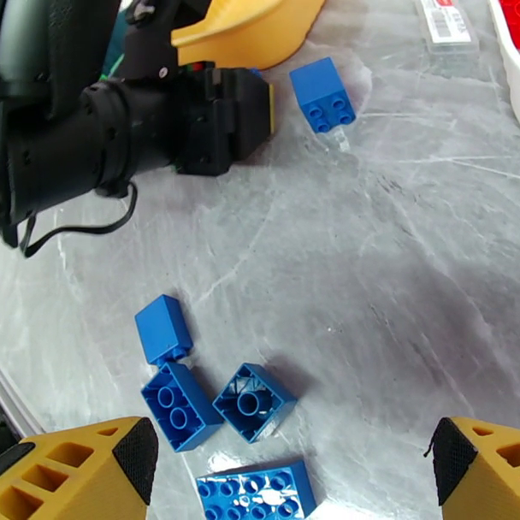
What horizontal direction, left or right, takes the small blue brick seen at (x=162, y=327) to the yellow tray seen at (x=243, y=33) in this picture? -> right
Is the square blue plastic brick seen at (x=323, y=100) on the right-hand or left-hand side of the small blue brick seen at (x=162, y=327) in this picture? -> right
In this photo, would you say the square blue plastic brick seen at (x=323, y=100) is down or up from the small blue brick seen at (x=162, y=327)? -> up
On screen, relative to the small blue brick seen at (x=162, y=327), is the yellow tray seen at (x=243, y=33) up or down? -> up
